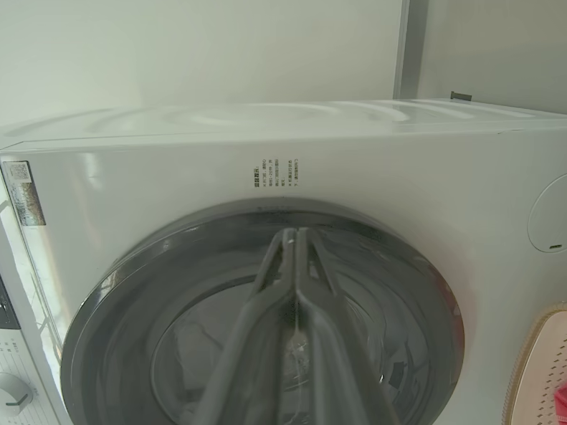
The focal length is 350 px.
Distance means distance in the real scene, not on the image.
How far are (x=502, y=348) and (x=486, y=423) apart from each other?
15.8 cm

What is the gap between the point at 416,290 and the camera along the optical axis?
16.17 inches

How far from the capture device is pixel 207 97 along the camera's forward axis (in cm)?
95.2

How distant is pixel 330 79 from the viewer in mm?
965

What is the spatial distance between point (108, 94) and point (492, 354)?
1004 mm

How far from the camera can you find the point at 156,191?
1.243 feet

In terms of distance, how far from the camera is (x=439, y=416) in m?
0.519

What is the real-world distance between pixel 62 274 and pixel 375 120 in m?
0.420

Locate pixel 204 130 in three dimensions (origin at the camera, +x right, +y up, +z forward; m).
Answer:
(-0.091, 0.097, 0.429)

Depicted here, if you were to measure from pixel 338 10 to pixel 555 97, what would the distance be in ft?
1.876

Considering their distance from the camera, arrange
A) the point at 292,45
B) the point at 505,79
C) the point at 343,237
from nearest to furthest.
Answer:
the point at 343,237 → the point at 505,79 → the point at 292,45

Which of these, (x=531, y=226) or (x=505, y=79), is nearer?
(x=531, y=226)

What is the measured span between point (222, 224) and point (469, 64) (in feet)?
2.362

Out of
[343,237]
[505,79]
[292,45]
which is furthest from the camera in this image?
[292,45]

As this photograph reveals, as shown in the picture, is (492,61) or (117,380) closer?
(117,380)

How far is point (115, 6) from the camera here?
2.837ft

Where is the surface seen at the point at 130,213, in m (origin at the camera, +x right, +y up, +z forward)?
(-0.160, -0.001, 0.384)

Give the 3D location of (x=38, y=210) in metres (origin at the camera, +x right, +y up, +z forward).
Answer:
(-0.249, 0.002, 0.377)

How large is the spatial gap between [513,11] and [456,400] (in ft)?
2.300

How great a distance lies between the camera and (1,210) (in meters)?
0.392

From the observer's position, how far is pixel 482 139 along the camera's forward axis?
0.388m

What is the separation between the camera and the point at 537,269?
44.7 centimetres

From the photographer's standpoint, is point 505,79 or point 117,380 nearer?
point 117,380
